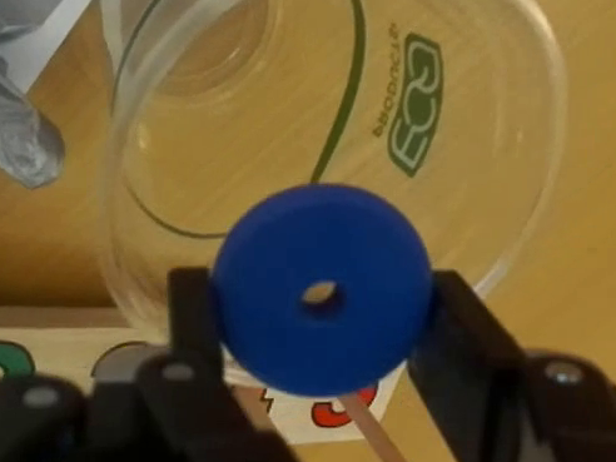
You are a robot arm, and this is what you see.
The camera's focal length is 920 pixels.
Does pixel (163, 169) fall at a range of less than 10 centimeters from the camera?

No.

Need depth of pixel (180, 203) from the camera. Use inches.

11.6 inches.

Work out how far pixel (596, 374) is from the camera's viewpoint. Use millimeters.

136 millimeters.

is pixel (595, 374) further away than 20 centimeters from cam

No.

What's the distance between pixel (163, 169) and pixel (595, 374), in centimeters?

17.5 centimeters.

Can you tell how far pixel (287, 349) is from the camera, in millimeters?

158 millimeters.

